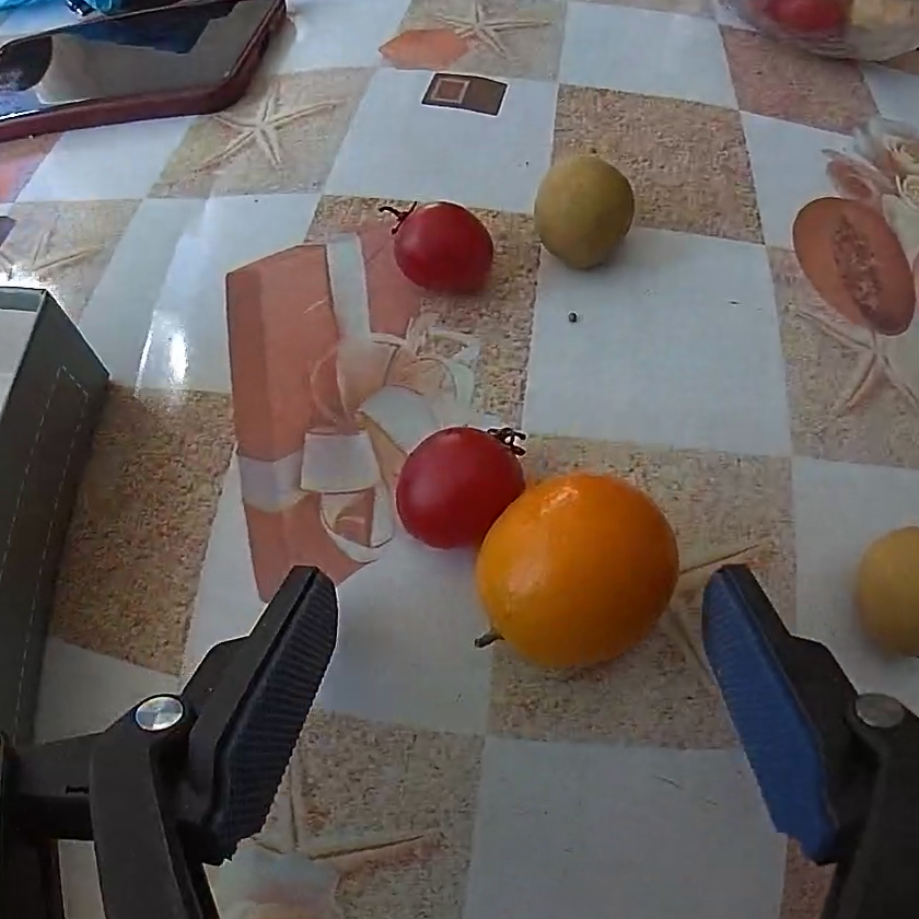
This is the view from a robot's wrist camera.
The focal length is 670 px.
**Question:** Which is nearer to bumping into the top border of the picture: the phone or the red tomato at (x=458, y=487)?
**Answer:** the phone

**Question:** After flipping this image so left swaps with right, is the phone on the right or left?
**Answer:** right

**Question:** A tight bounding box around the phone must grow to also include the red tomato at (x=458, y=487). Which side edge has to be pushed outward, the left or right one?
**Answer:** right

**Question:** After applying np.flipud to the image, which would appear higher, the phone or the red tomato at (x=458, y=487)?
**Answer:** the red tomato

